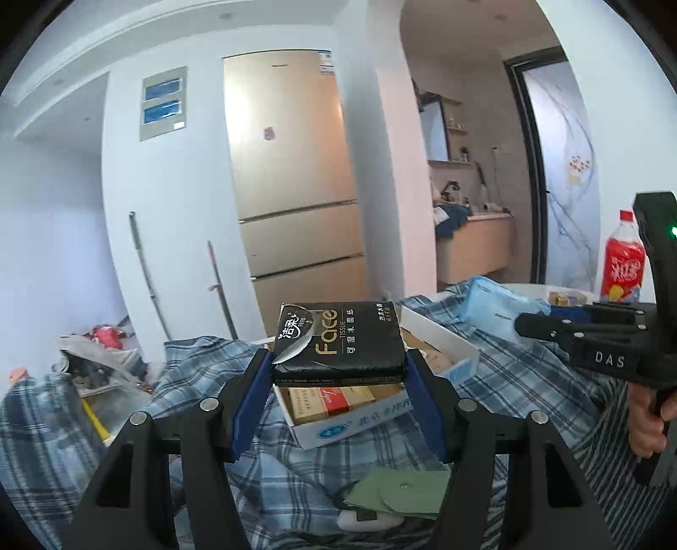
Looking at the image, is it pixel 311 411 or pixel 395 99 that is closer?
pixel 311 411

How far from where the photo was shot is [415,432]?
23.3 centimetres

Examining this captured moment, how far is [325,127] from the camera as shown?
101.0cm

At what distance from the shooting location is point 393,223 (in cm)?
138.5

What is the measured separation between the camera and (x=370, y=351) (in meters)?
0.116

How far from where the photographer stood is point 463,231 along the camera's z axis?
4.770 feet

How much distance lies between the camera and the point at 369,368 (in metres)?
0.110

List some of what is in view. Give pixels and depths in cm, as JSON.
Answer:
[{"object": "black tissue pack", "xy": [337, 345], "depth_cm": 11.9}, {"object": "plaid cloth", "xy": [528, 380], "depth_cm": 25.4}]

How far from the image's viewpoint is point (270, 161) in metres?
0.976

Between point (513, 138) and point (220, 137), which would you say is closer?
point (220, 137)

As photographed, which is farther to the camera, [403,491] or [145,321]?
[145,321]

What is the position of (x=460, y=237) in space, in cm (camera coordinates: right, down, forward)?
(75.6, -29.7, 146.0)

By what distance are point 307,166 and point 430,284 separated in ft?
3.174

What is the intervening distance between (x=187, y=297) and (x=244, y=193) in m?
0.874

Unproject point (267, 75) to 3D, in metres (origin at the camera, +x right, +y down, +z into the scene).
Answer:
(-0.319, -0.940, 0.853)

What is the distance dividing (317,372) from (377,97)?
1.504 meters

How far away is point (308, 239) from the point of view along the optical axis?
1.112 metres

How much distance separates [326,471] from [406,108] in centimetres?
156.5
